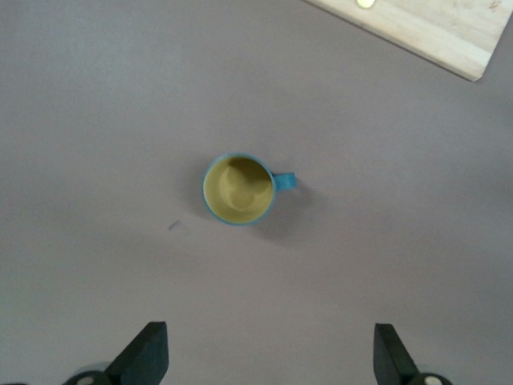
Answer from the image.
Alignment to the handle at pixel (285, 182), two components please: lateral and vertical.
0.1cm to the right, 7.4cm up.
What lateral and vertical jog brings the TCP onto the line toward the cup at pixel (240, 188)?
6.2cm to the left, 6.5cm up.
From the tips of the fingers, how far forward along the approach axis is the cup at pixel (240, 188)?
Around 32.5cm.
Would the hand remain short of the handle at pixel (285, 182) following a 40cm forward move along its axis?
Nope.
